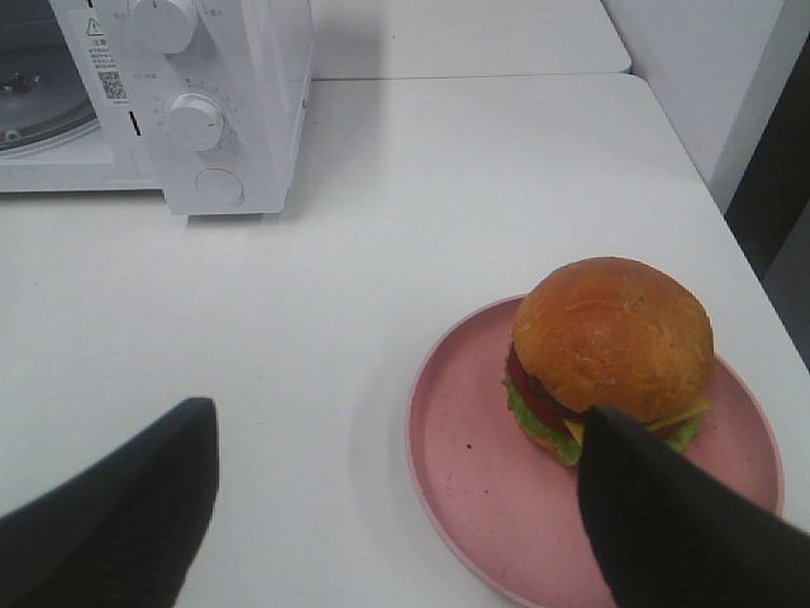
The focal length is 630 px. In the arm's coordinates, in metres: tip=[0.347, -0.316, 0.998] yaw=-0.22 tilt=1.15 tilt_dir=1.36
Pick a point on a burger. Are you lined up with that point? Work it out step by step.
Burger: pixel (610, 356)
Spot straight below the gripper: below the picture
Error right in the picture ≈ 0.108 m
Error up in the picture ≈ 0.138 m
Picture right, in the arm's axes = (cos(yaw), sin(yaw)) = (cos(-0.22), sin(-0.22)) = (0.976, -0.218)
Picture up, in the arm's axes = (-sin(yaw), cos(yaw)) = (0.218, 0.976)
Move = error right · picture right + error up · picture up = 0.108 · (0.976, -0.218) + 0.138 · (0.218, 0.976) = (0.135, 0.111) m
Goal = tip + move = (0.347, -0.316) + (0.135, 0.111) = (0.482, -0.205) m
Length of the move = √(0.135² + 0.111²) = 0.175 m
Lined up (within 0.02 m)? 0.175 ≥ 0.02, so no
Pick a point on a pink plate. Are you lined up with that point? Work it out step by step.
Pink plate: pixel (468, 457)
Spot straight below the gripper: below the picture
Error right in the picture ≈ 0.040 m
Error up in the picture ≈ 0.127 m
Picture right, in the arm's axes = (cos(yaw), sin(yaw)) = (cos(-0.22), sin(-0.22)) = (0.976, -0.218)
Picture up, in the arm's axes = (-sin(yaw), cos(yaw)) = (0.218, 0.976)
Move = error right · picture right + error up · picture up = 0.040 · (0.976, -0.218) + 0.127 · (0.218, 0.976) = (0.067, 0.115) m
Goal = tip + move = (0.347, -0.316) + (0.067, 0.115) = (0.414, -0.201) m
Length of the move = √(0.067² + 0.115²) = 0.133 m
Lined up (within 0.02 m)? 0.133 ≥ 0.02, so no
